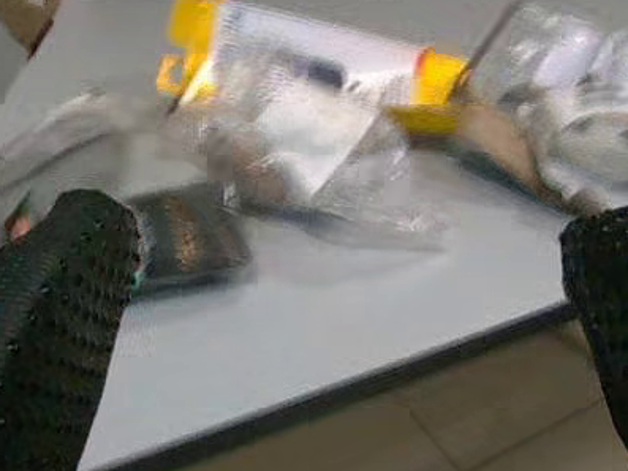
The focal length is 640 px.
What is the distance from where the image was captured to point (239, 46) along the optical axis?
1.305 ft

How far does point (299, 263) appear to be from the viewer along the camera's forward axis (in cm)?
28.7

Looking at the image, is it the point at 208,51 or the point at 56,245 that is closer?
the point at 56,245

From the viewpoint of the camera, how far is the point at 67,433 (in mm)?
77

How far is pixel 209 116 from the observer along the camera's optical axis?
0.964 ft

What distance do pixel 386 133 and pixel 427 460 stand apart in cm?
76.9

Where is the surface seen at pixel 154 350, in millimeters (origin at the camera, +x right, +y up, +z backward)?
(-59, -42, -241)

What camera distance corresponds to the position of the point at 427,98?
1.236ft

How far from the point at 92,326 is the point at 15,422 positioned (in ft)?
0.066

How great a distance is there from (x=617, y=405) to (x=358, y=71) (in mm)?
333

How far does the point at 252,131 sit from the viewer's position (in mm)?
283

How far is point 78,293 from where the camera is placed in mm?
78

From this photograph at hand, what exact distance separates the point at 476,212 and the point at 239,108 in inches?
5.11

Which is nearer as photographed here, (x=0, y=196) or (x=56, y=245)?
(x=56, y=245)

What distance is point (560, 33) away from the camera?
472 millimetres

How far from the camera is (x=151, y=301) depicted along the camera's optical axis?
0.263 meters

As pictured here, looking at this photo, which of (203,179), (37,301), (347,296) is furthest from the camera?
(203,179)

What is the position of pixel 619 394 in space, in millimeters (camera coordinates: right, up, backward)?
(40, -20, -86)

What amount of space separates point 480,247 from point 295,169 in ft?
0.307

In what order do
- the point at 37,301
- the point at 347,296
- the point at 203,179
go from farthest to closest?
the point at 203,179 > the point at 347,296 > the point at 37,301

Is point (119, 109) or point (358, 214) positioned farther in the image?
point (119, 109)

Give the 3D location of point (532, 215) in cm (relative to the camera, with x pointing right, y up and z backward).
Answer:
(10.9, 1.0, -32.1)

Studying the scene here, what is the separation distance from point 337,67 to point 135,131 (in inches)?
5.18
